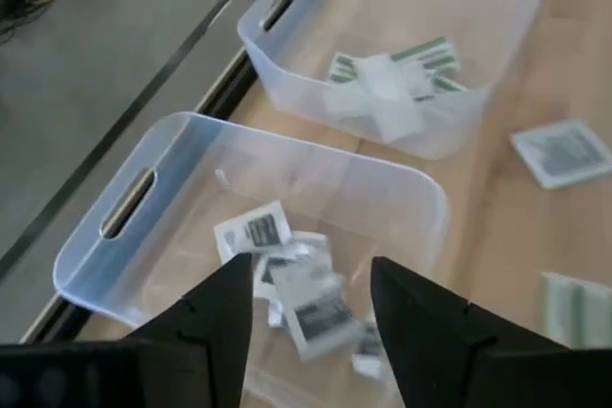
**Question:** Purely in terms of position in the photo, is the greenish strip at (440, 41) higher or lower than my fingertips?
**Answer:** Higher.

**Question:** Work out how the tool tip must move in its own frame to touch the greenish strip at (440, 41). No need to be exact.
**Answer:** 0.13 m right / 0.08 m up / 0.26 m forward.

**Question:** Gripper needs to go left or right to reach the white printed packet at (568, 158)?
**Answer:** Right.

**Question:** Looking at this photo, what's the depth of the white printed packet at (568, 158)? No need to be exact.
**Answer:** About 0.27 m.

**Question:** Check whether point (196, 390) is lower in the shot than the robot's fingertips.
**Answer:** Yes.

